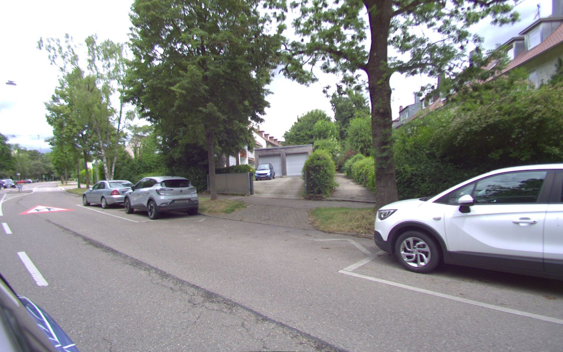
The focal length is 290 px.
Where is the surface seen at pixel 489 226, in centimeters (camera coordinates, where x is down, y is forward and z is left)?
(65, 379, -275)

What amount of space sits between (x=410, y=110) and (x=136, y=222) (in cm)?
4389

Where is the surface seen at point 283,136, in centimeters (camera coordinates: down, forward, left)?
(-557, 4337, -97)

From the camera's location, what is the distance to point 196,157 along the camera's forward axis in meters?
19.8

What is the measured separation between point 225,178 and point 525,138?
15.0 meters

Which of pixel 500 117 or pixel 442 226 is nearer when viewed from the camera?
pixel 442 226

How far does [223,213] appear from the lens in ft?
38.4

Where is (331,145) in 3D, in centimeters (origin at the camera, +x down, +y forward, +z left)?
(-329, 3310, -610)

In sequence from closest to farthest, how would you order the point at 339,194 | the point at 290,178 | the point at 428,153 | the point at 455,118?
1. the point at 455,118
2. the point at 428,153
3. the point at 339,194
4. the point at 290,178

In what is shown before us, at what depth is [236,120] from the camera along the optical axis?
13.1 m

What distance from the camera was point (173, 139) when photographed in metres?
19.0

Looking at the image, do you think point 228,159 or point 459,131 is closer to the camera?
point 459,131

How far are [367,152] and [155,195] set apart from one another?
27211 mm

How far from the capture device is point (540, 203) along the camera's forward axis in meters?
3.58

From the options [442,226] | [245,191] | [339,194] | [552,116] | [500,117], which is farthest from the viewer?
[245,191]

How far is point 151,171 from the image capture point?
28.3 metres

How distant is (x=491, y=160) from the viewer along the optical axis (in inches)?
387

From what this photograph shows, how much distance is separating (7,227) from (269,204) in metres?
9.60

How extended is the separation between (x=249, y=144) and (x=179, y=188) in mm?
9339

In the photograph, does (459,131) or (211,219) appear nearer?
(459,131)

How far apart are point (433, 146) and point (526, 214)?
814cm

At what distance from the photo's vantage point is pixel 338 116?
5887cm

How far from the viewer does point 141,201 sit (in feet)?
37.6
